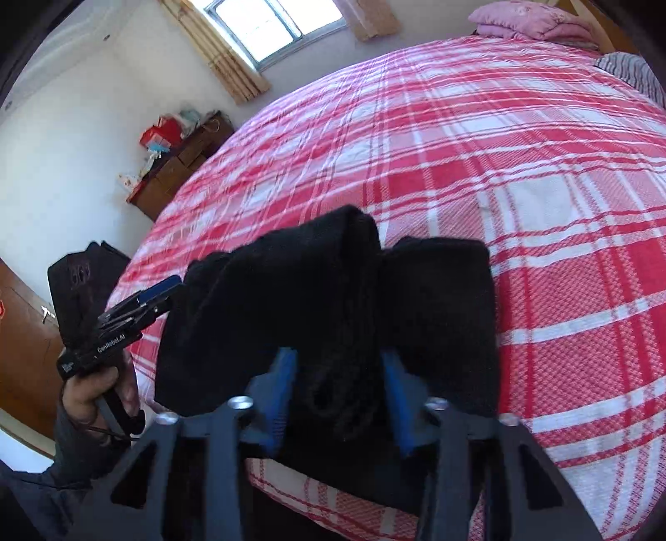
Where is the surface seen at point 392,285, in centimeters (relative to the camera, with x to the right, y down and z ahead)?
(2.7, 0.0, 11.8)

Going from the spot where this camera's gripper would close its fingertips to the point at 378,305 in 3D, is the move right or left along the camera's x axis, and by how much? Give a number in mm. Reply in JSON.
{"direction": "right", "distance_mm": 19}

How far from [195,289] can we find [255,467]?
0.151m

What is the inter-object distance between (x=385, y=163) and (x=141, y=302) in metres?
0.311

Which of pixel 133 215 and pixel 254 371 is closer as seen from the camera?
pixel 254 371

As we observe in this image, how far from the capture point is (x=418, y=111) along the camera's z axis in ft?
0.950

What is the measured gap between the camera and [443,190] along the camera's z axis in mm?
173

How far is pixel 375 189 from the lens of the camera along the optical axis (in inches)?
8.59

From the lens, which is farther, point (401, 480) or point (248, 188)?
point (248, 188)

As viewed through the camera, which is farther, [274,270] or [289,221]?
[289,221]

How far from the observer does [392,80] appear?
44.7 cm

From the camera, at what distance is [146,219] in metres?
1.896

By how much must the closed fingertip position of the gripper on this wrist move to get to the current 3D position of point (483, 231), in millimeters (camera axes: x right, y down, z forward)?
(89, -70, 5)

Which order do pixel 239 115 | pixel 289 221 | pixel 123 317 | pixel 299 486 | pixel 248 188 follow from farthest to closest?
1. pixel 239 115
2. pixel 248 188
3. pixel 289 221
4. pixel 123 317
5. pixel 299 486

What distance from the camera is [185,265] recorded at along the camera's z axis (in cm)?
36.8

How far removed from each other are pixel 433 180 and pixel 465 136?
3.49 inches

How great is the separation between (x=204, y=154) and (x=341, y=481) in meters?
2.734

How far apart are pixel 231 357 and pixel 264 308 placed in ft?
0.145

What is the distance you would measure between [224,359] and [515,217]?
205 millimetres

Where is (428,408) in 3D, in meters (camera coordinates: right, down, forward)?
(0.029, 0.038, 0.069)

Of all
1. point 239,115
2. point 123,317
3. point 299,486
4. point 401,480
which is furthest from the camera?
point 239,115

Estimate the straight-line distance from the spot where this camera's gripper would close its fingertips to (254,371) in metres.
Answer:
0.051

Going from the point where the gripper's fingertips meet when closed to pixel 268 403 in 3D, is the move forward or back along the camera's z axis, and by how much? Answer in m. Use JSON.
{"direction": "back", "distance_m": 0.053}

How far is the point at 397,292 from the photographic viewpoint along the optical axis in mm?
116

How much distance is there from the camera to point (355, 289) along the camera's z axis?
0.385 feet

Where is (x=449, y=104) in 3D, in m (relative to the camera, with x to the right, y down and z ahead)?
(0.162, -0.258, 0.267)

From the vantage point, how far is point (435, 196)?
0.175 m
